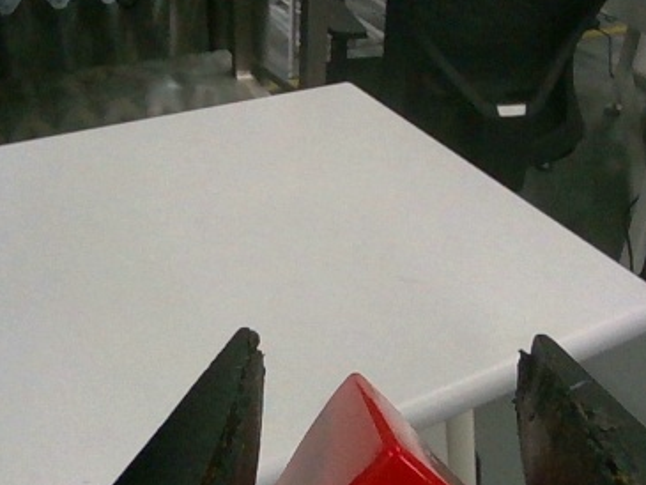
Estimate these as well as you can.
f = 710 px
I need to know which of the surface at column 515, row 303 and the surface at column 514, row 85 is farther from the camera. Use a full sentence.
Of the surface at column 515, row 303 and the surface at column 514, row 85, the one sitting further away is the surface at column 514, row 85.
Estimate the true distance between the surface at column 514, row 85 and the surface at column 422, row 323. Answer in millimeters. Use a full sentence.
The direct distance between the surface at column 514, row 85 and the surface at column 422, row 323 works out to 949 mm.
Depth-wise, which is further back, the surface at column 374, row 261 or the surface at column 464, row 69? Use a full sentence.
Measured from the camera, the farther of the surface at column 374, row 261 and the surface at column 464, row 69 is the surface at column 464, row 69.
How far does the camera sit from the surface at column 266, row 317 (millimeters)? Use a full sentence.
In camera coordinates, the surface at column 266, row 317 has a depth of 521 mm.
What's the z-distance of the surface at column 565, row 307 from the camera (millimeters)? Use a full sentence.
The camera is separated from the surface at column 565, row 307 by 539 mm.
